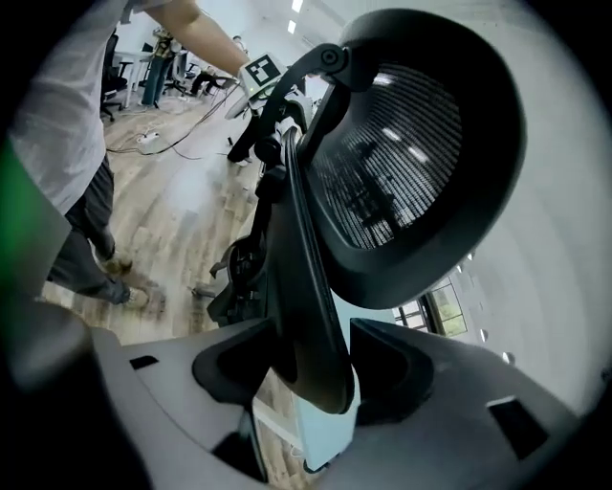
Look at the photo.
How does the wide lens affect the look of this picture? Curved distortion with dark corners
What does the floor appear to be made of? It looks like wood or wood-effect planks.
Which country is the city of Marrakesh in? Morocco
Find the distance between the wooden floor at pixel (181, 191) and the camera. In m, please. 1.07
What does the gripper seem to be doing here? Gripping part of an office chair
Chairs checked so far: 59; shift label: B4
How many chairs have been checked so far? 59 chairs
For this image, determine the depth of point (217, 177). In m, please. 1.44
